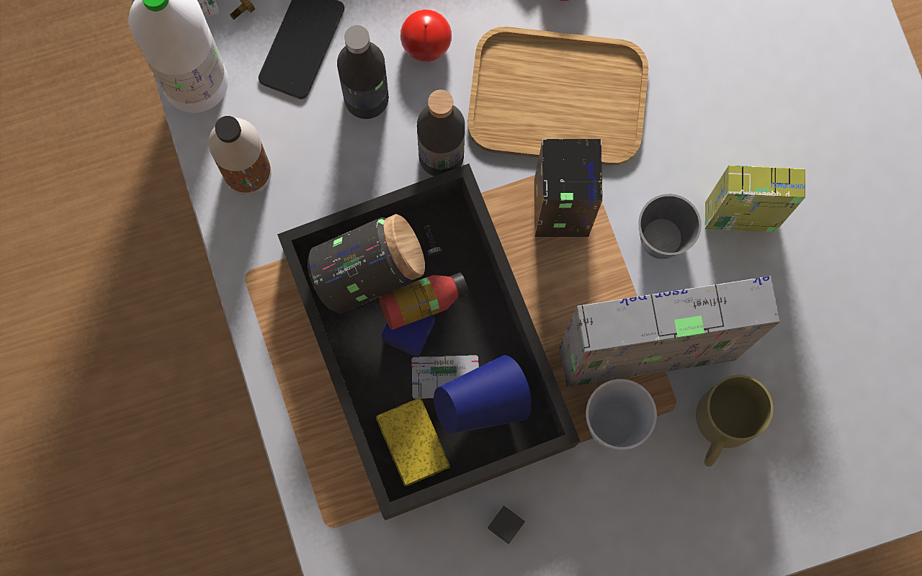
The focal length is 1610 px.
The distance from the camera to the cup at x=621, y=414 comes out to 2.06 meters.
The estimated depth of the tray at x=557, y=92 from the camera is 2.14 meters.
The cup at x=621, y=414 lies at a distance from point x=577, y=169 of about 0.34 meters.
